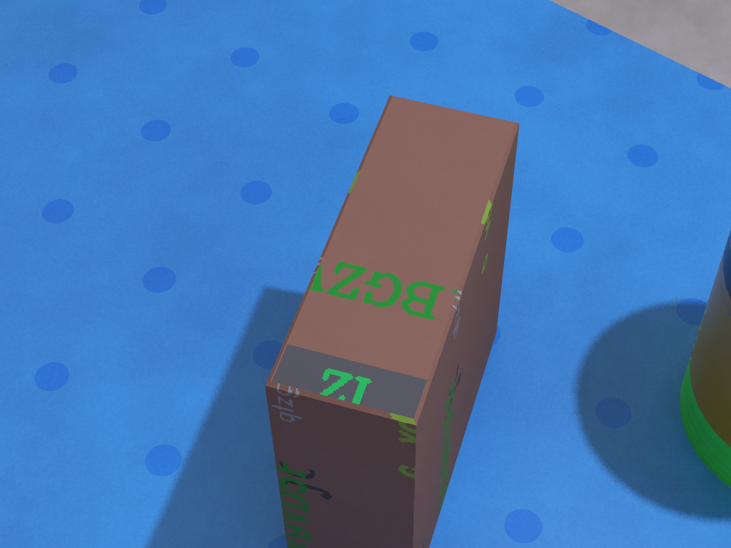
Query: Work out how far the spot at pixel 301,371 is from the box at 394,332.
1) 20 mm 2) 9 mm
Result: 1)
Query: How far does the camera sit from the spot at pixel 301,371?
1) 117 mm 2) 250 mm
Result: 2)
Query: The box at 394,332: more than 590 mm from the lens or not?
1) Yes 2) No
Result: 2)
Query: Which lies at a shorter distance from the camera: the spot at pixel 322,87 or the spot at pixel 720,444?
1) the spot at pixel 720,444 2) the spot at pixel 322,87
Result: 1)
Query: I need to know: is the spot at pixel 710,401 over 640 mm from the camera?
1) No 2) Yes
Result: 1)
